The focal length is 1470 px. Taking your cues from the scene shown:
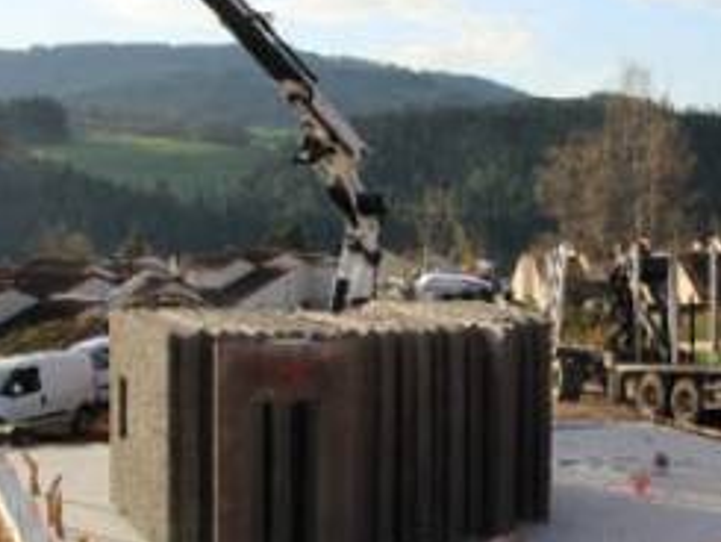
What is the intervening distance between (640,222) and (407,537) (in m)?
47.2

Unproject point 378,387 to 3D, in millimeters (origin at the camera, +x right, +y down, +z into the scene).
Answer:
(199, 1255, 15952)

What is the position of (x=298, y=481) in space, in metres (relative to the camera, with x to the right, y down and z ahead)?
(-0.59, 2.06, 14.55)

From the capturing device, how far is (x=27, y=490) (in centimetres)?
1948

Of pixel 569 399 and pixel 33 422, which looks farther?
pixel 569 399

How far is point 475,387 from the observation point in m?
16.7

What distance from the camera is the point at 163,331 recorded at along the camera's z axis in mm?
15468

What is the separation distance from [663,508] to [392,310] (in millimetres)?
4357

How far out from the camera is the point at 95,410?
27691 mm

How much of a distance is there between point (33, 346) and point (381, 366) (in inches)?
1070

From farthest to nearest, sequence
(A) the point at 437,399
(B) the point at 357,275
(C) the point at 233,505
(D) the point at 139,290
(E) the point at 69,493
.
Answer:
(D) the point at 139,290
(B) the point at 357,275
(E) the point at 69,493
(A) the point at 437,399
(C) the point at 233,505

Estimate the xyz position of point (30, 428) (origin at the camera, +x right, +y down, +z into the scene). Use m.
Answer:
(-5.76, 2.75, 26.45)

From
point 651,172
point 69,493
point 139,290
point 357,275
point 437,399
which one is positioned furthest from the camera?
point 651,172

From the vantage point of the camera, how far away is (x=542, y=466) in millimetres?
17273

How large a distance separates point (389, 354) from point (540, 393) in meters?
2.33

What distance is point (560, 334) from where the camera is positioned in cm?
3347

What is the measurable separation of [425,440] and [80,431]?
12.5 meters

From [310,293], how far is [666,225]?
63.9 ft

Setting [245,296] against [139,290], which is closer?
[139,290]

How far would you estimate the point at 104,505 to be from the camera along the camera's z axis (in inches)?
727

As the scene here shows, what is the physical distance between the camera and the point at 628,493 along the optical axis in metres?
18.8

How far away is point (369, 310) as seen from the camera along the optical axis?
1962 cm

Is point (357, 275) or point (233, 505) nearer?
point (233, 505)
